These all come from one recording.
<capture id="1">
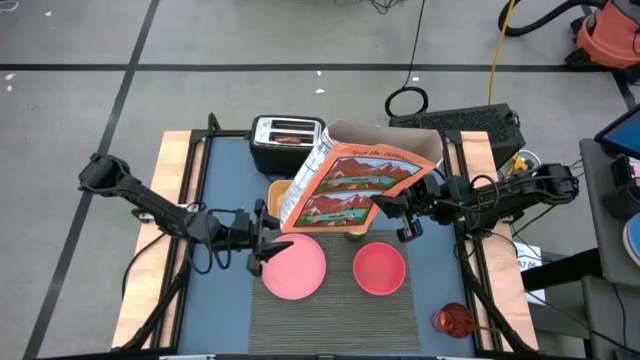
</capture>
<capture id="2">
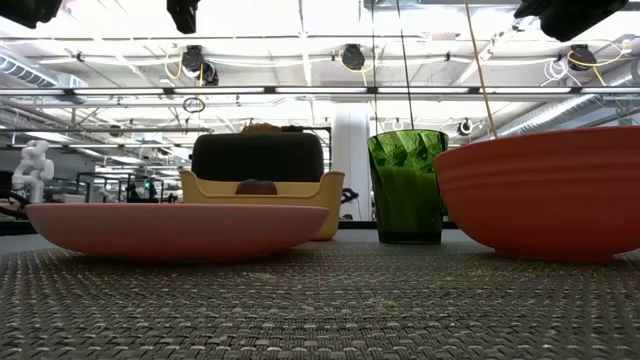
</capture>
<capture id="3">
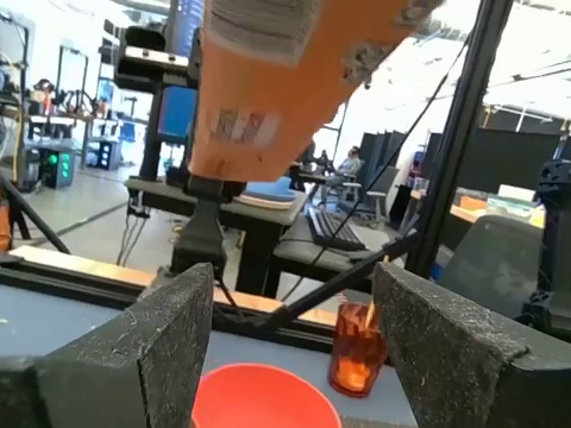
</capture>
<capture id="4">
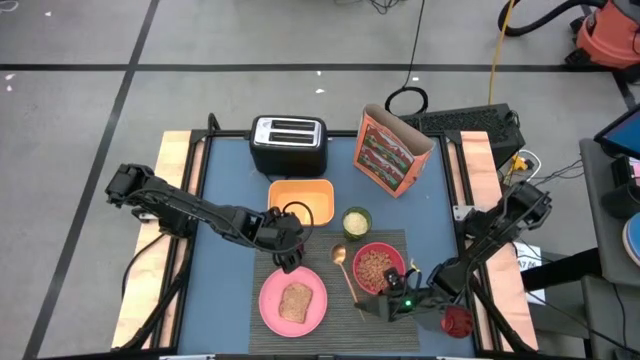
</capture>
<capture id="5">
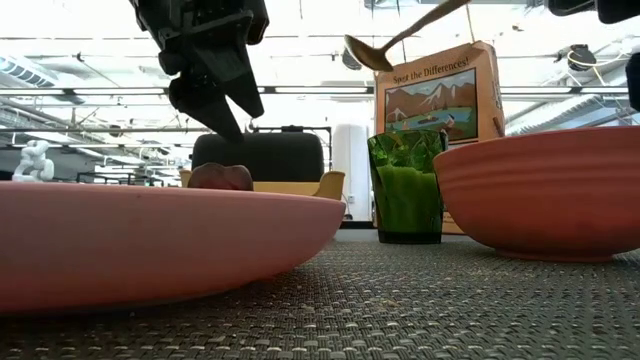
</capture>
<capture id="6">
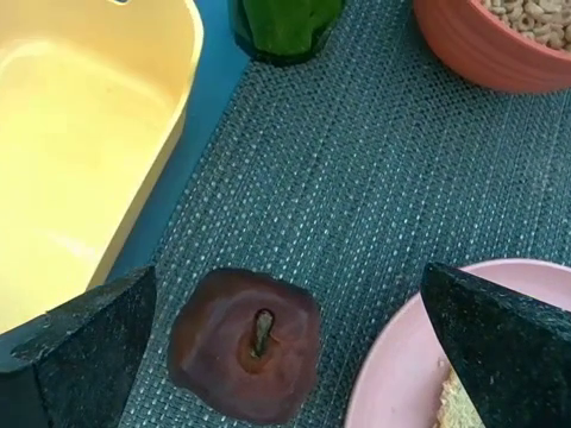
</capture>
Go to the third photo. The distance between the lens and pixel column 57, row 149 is 430.8cm.
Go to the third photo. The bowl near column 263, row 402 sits 43.9cm from the camera.
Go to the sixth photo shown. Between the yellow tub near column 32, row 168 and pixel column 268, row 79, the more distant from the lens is pixel column 268, row 79.
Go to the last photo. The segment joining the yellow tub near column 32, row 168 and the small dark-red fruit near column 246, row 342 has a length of 16.3cm.
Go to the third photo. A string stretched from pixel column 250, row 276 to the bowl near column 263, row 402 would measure 49.9cm.
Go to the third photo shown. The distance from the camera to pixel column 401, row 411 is 55.2cm.
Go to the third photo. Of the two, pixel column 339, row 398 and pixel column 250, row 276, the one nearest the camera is pixel column 339, row 398.
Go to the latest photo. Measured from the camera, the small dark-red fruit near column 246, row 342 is 13.9cm away.
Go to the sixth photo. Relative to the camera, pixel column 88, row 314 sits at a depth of 7.2cm.
